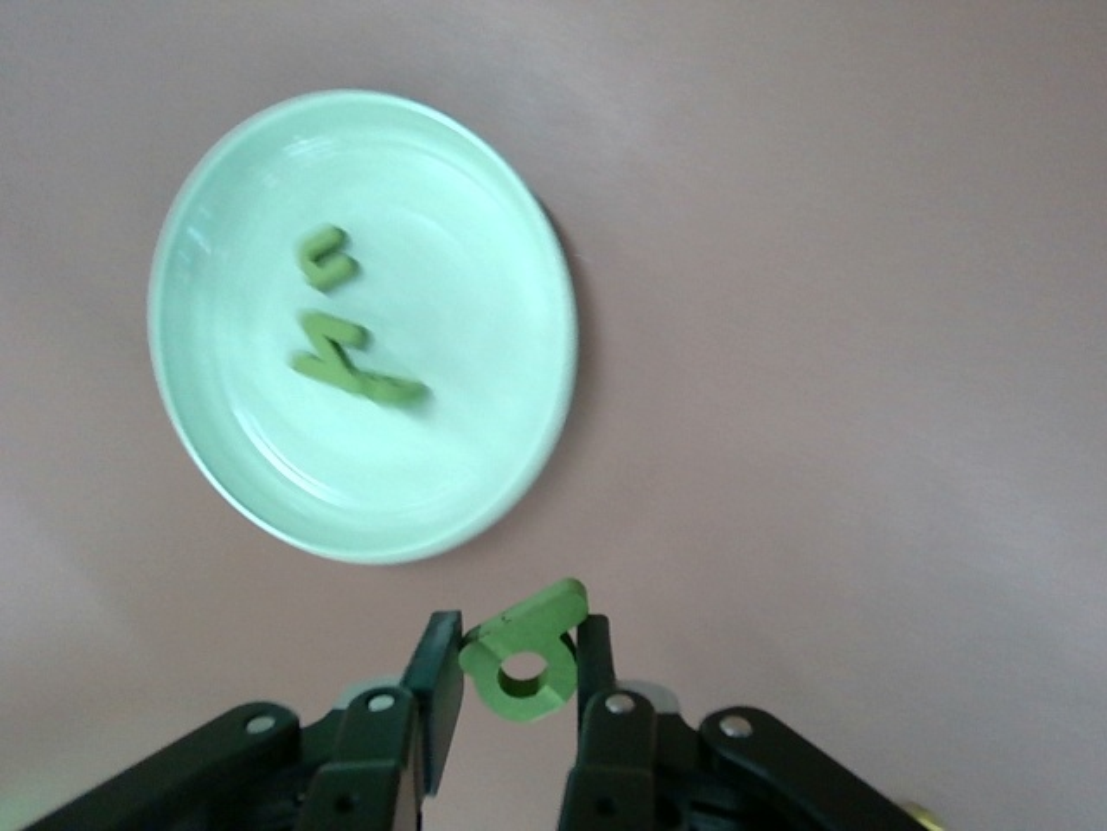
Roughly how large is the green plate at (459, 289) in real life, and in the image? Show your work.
Real size ≈ 19.9 cm
Edge pixels: (362, 92), (362, 561)
Size in the image = 561 − 92 = 469 px
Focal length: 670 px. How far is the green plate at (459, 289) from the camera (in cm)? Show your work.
Distance = focal length × real size / size in the image = 670 × 19.9 / 469 = 28.4 cm
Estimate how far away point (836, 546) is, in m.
0.281
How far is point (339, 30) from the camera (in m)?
0.297
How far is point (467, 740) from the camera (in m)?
0.334
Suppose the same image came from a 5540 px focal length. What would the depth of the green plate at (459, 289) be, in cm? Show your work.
Distance = focal length × real size / size in the image = 5540 × 19.9 / 469 = 235.1 cm
